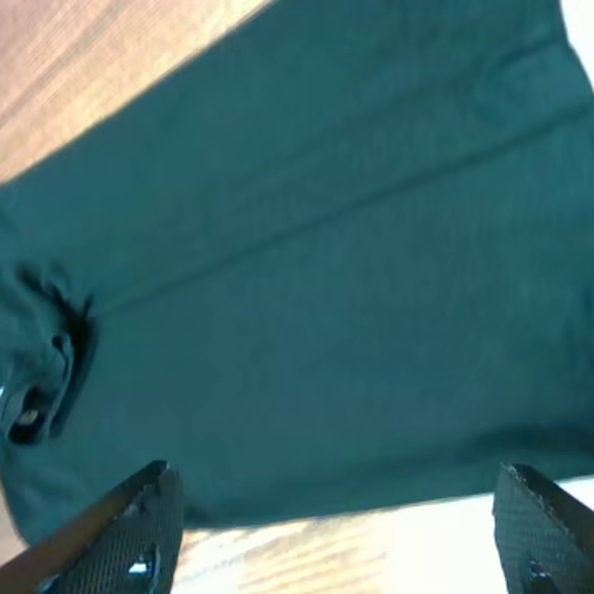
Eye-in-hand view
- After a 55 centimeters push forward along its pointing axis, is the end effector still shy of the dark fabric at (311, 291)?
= nope
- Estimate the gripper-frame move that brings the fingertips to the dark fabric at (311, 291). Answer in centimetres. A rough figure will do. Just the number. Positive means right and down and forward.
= (-2, 7, 24)
